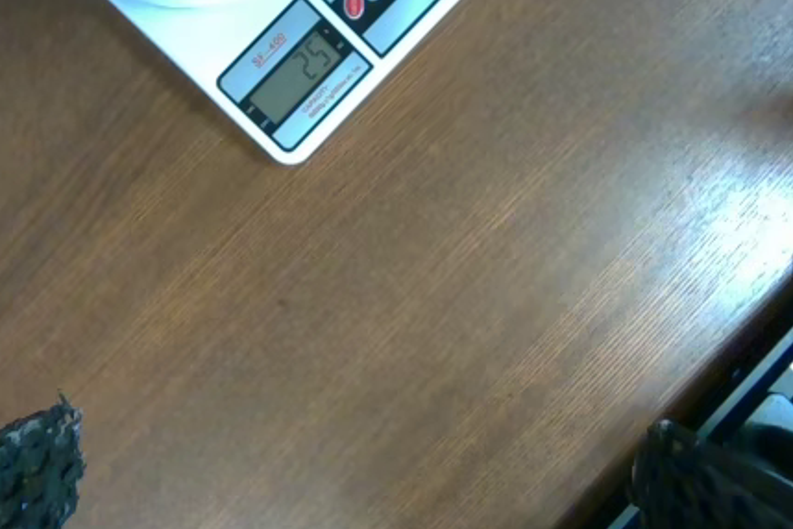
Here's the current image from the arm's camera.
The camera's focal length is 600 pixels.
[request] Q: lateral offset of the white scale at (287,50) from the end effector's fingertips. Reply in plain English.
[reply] The TCP must translate sideways to align with the white scale at (287,50), by 4.4 centimeters to the left.
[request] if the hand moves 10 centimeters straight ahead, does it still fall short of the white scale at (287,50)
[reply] Yep
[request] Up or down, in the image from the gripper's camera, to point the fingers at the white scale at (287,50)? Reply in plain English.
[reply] Judging by the wrist camera, the tool tip reaches alignment with the white scale at (287,50) by moving up.
